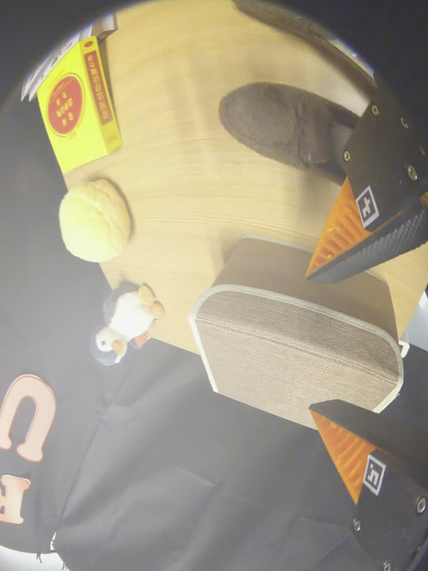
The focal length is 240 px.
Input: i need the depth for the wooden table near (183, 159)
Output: Approx. 0.335 metres
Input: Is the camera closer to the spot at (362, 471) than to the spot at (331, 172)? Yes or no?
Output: Yes
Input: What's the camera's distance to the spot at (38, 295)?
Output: Approx. 0.510 metres
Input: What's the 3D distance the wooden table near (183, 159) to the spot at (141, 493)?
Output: Approx. 1.099 metres
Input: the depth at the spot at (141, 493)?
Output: Approx. 0.663 metres
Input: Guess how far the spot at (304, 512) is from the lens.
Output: Approx. 0.510 metres
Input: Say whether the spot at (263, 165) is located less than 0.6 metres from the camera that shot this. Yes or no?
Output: Yes
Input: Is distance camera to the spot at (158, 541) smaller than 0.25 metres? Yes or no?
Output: No
